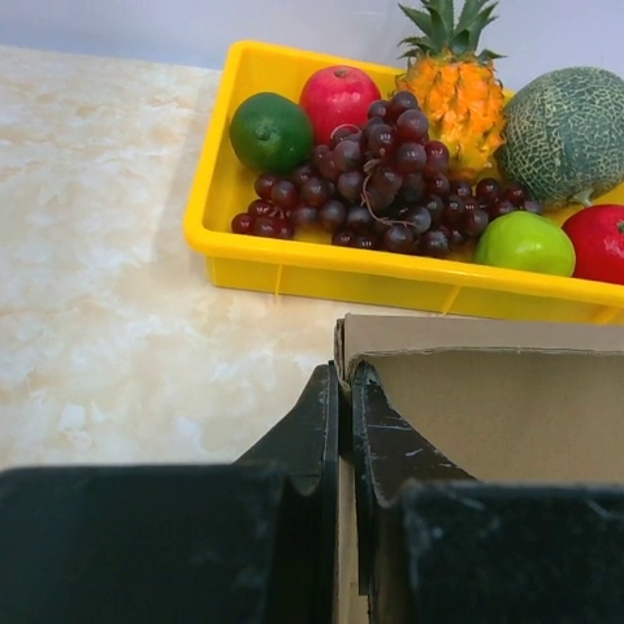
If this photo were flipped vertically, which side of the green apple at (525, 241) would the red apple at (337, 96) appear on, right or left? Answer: Left.
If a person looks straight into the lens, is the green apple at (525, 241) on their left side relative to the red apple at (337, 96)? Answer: Yes.
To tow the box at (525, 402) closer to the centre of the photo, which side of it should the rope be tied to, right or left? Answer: Left.
